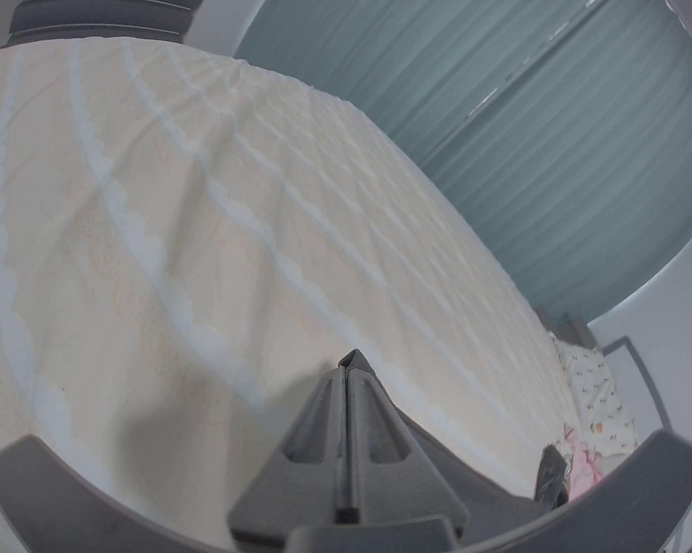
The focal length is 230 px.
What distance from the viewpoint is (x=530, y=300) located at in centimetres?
131.0

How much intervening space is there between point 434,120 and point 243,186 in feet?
4.270

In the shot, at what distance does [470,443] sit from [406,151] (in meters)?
1.359

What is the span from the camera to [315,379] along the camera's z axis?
0.124 metres

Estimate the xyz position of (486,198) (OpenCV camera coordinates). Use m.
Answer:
(0.804, -0.431, 1.128)

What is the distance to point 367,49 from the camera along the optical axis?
0.950 meters

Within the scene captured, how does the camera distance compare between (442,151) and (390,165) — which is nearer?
(390,165)

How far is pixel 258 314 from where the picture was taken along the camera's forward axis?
12.1 centimetres

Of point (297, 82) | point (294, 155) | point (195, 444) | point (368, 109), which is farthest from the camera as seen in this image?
point (368, 109)

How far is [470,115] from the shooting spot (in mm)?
946

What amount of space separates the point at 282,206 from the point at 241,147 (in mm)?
84

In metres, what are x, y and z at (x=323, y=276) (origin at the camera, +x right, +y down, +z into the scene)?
(-0.017, 0.000, 0.172)

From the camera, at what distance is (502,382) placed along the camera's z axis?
0.286 meters

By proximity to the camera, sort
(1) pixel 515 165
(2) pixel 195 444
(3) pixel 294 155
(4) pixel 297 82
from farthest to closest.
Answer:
1. (1) pixel 515 165
2. (4) pixel 297 82
3. (3) pixel 294 155
4. (2) pixel 195 444

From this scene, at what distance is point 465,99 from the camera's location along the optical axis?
0.913 metres

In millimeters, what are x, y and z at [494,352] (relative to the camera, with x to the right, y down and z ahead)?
(237, 127, 321)

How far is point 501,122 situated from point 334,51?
42.65 inches

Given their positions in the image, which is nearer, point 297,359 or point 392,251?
point 297,359

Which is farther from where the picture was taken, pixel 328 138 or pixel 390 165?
pixel 390 165

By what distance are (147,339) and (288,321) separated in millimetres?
75

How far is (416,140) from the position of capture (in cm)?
113.0

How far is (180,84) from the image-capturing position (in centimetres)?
18.0

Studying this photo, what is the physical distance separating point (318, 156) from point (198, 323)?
0.275 metres
